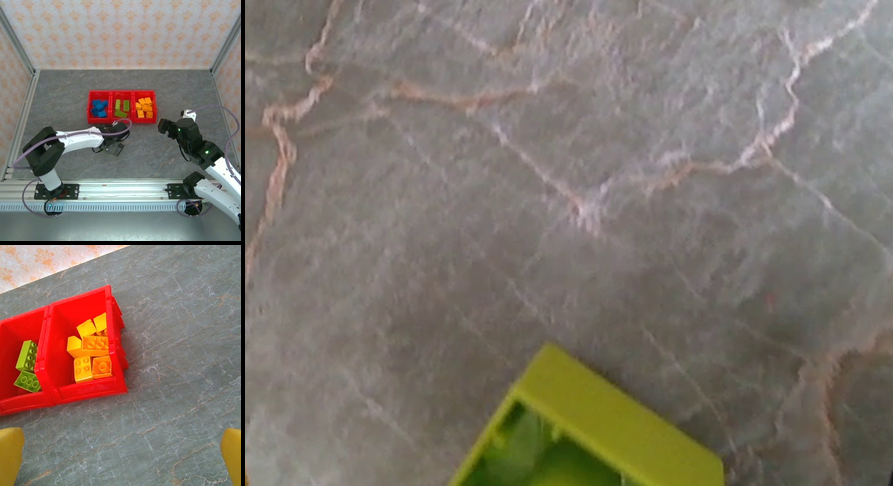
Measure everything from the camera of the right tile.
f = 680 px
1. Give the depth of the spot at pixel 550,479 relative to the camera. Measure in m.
0.092 metres
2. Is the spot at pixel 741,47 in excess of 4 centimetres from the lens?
Yes
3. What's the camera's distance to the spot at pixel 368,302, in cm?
11.3 centimetres
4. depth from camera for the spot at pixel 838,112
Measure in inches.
3.7 inches
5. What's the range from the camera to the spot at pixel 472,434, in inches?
4.5 inches
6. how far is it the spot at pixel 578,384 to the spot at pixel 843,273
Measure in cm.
4.1 centimetres
